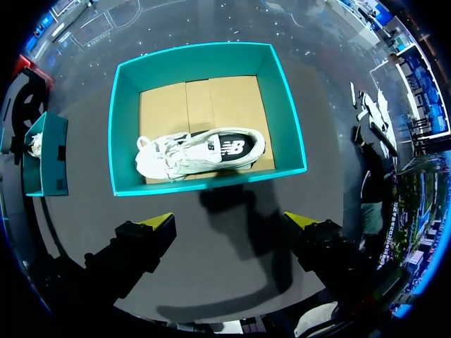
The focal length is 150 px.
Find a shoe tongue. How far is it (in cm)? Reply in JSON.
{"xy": [207, 151], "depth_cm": 27.1}
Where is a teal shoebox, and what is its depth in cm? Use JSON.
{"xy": [193, 63], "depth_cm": 30.1}
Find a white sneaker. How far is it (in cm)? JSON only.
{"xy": [177, 155], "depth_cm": 27.6}
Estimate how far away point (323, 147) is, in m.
0.416
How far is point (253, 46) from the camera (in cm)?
26.9
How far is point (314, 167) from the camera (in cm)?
40.8
